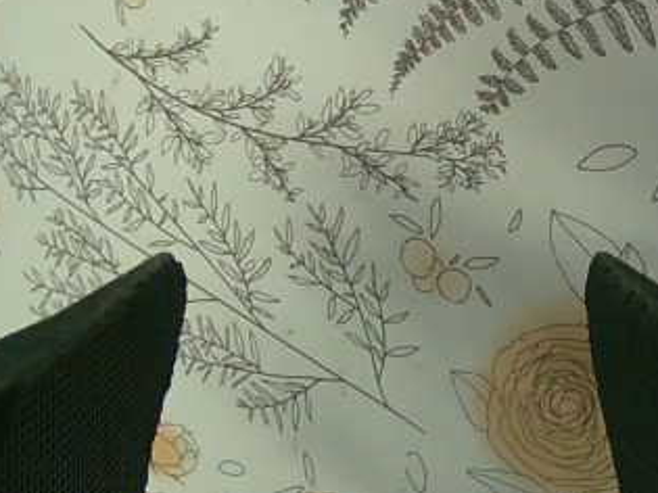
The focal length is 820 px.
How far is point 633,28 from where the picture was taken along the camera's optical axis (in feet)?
0.524

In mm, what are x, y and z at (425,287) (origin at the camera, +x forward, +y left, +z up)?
(194, -23, -9)

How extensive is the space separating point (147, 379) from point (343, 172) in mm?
81

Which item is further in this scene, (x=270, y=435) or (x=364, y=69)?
(x=270, y=435)

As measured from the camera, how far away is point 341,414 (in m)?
0.213

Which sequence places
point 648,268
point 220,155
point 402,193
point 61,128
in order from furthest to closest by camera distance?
1. point 61,128
2. point 220,155
3. point 402,193
4. point 648,268

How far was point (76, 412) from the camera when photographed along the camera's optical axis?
4.11 inches

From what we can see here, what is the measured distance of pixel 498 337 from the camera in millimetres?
189

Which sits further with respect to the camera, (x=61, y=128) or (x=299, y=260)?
(x=61, y=128)

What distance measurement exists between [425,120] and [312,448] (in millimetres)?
91

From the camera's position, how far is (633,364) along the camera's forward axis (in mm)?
119

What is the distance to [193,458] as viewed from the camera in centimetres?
23.8

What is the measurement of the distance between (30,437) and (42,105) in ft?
0.531

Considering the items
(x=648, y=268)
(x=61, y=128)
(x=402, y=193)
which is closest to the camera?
(x=648, y=268)

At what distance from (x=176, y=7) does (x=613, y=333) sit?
13.7 centimetres

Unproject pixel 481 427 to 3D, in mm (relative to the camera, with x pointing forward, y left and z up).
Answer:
(196, -36, -42)

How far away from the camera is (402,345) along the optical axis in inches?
7.89

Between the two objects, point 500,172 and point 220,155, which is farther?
point 220,155

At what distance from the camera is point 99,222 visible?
0.235 metres

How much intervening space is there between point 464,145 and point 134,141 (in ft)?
0.303

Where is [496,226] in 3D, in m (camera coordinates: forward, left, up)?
(0.183, -0.038, 0.005)

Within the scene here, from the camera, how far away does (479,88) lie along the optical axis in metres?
0.177

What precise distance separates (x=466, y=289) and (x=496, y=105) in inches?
1.69
